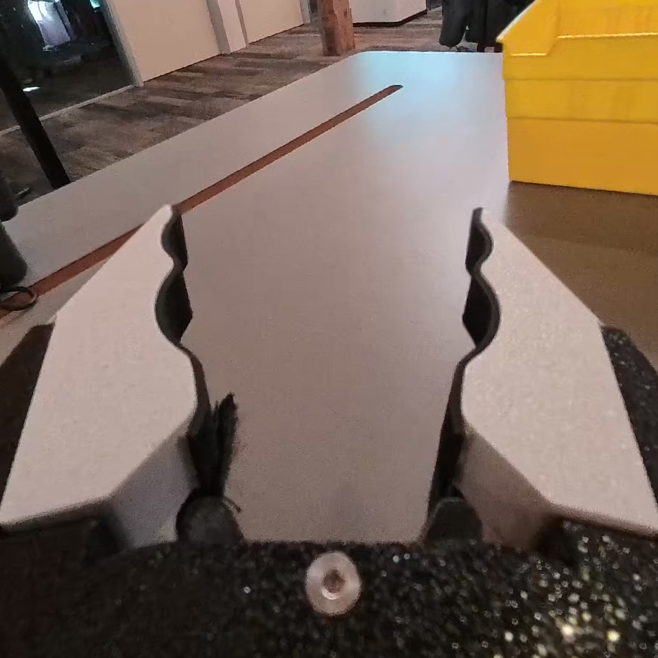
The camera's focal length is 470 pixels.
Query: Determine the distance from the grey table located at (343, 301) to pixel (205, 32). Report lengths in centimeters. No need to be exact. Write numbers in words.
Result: four hundred sixty-one centimetres
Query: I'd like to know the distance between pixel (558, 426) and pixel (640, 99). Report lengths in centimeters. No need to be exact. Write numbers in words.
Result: twenty-eight centimetres
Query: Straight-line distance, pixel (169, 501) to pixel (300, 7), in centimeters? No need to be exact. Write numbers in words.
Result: five hundred sixty centimetres
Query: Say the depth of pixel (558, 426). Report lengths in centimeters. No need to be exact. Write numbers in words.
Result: seven centimetres
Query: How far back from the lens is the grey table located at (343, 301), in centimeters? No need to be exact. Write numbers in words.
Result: twenty-seven centimetres
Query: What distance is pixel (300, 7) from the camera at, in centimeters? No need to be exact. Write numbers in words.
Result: four hundred fifty centimetres
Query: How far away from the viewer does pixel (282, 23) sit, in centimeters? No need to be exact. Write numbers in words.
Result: four hundred forty centimetres
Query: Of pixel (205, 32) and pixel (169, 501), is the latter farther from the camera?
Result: no
